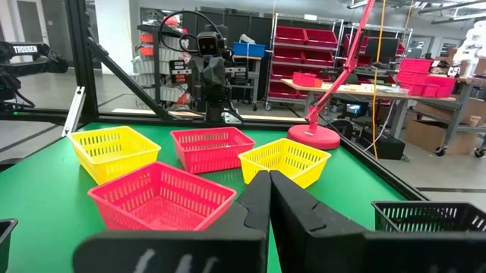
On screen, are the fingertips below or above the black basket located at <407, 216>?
The fingertips appear above the black basket located at <407, 216> in the image.
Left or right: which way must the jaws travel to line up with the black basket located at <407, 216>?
For the black basket located at <407, 216>, it's right.
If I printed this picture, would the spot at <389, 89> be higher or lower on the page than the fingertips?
The spot at <389, 89> is higher in the picture.
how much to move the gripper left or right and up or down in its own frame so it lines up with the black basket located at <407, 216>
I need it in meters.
It's 0.217 meters right and 0.166 meters down in the gripper's frame.
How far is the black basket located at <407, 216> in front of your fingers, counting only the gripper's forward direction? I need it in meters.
That'd be 0.186 meters.
